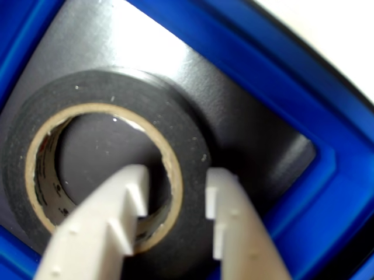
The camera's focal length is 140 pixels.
Question: What depth would a depth sensor at the camera report for pixel 107,141?
Answer: Approximately 120mm.

Question: Estimate how far from the lens pixel 87,180 is.
Answer: Approximately 126mm.

Question: What's the distance between pixel 218,121 and pixel 204,71?
Answer: Approximately 40mm.

Question: How far away from the viewer does pixel 218,121 sit?
Answer: Approximately 116mm.

Question: Depth of pixel 286,127 from the viewer?
Answer: Approximately 116mm.

